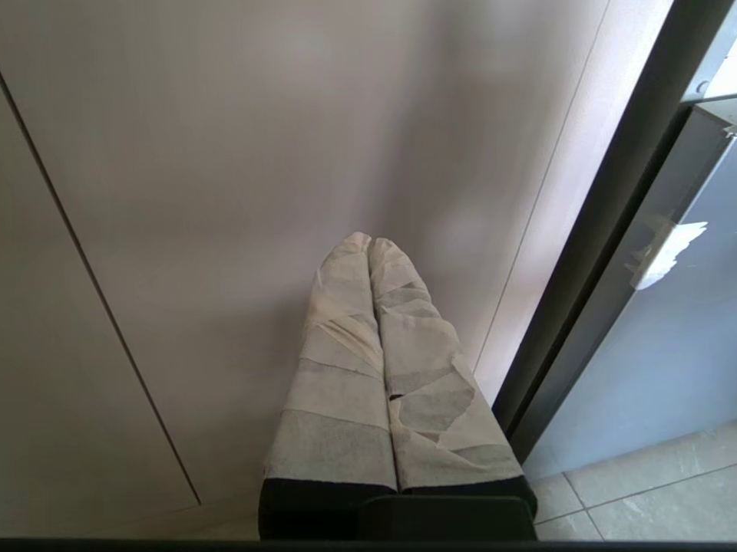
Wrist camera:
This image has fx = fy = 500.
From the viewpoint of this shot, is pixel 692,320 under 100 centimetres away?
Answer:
Yes.
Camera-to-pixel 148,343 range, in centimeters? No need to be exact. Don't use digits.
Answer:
Fifty-four centimetres.
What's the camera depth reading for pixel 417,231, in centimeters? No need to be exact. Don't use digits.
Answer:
Fifty-five centimetres.
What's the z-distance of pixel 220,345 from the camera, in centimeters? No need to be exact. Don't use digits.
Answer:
Fifty-eight centimetres.
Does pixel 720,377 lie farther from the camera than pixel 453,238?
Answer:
Yes.
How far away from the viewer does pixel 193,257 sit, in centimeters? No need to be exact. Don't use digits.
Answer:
Forty-eight centimetres.
